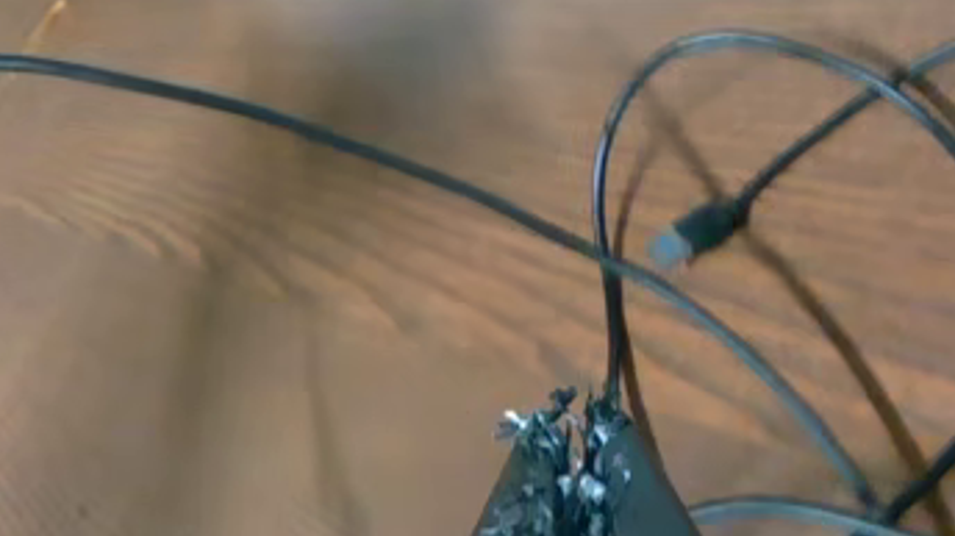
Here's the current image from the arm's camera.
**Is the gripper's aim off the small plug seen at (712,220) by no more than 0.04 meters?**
nope

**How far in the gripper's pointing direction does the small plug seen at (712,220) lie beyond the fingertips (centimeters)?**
20.8

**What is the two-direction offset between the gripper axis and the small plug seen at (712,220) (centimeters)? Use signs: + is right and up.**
(5.6, -7.3)

